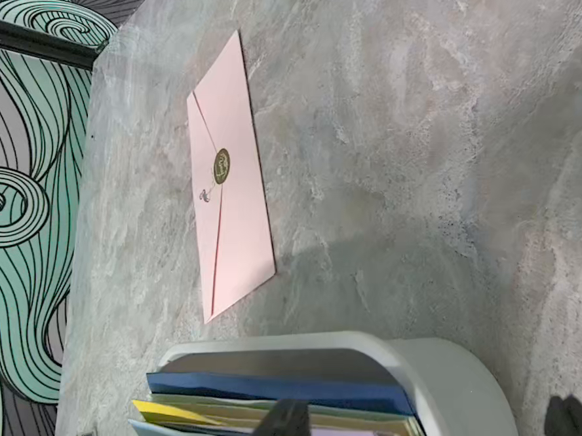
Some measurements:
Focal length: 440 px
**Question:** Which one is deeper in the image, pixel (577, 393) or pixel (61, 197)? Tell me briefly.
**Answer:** Pixel (61, 197) is more distant.

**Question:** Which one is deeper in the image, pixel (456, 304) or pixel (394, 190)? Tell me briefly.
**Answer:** Pixel (394, 190) is more distant.

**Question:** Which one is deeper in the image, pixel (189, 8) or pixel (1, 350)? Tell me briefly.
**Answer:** Pixel (1, 350) is more distant.

